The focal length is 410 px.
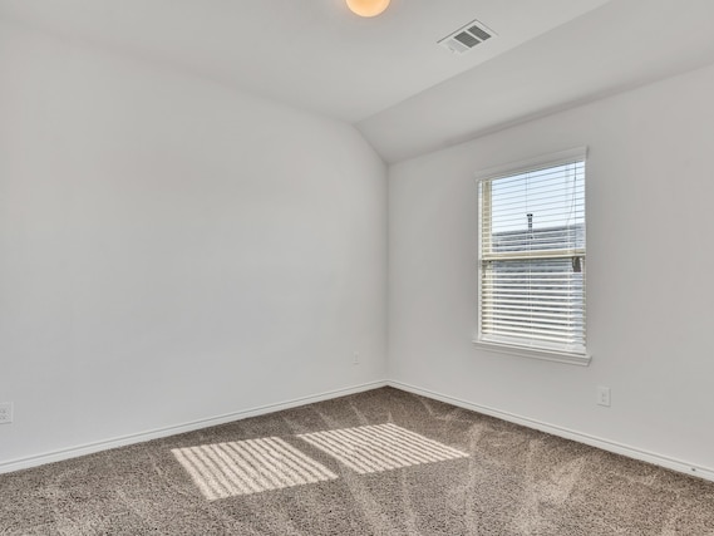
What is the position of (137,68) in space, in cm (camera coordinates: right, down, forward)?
(-146, -133, 278)

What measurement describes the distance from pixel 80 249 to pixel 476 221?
2863 mm

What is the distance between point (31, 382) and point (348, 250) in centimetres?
251

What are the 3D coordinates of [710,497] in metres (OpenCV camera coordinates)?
(1.79, 1.16, 2.07)

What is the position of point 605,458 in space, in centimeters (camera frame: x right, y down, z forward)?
(152, 116, 251)

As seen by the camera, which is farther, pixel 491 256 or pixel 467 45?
pixel 491 256

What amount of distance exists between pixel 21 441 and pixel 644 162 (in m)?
4.01

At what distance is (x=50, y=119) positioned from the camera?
8.13 ft

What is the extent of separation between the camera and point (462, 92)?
309 centimetres

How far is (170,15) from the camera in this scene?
7.74 ft

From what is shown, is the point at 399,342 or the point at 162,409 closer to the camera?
the point at 162,409

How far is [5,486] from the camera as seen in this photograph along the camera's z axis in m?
2.17

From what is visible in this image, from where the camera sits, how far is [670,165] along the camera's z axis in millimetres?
2409

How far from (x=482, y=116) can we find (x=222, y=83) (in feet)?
6.59

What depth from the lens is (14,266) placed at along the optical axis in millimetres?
2369

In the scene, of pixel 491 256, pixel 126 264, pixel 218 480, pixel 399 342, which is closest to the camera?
pixel 218 480

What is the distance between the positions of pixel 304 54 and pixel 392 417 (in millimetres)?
2739

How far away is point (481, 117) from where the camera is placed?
3243 millimetres

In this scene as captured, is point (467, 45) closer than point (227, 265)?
Yes

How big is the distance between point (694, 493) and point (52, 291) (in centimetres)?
370

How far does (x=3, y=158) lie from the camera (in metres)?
2.35

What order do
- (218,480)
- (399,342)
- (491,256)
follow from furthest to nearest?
1. (399,342)
2. (491,256)
3. (218,480)

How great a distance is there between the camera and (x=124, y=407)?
2708mm
